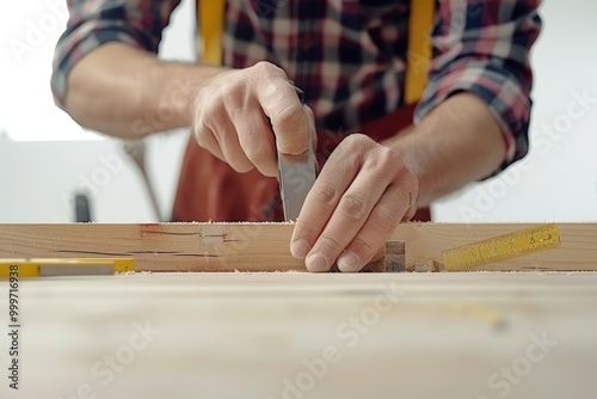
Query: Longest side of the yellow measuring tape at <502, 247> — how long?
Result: about 72 mm
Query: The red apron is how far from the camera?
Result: about 846 mm
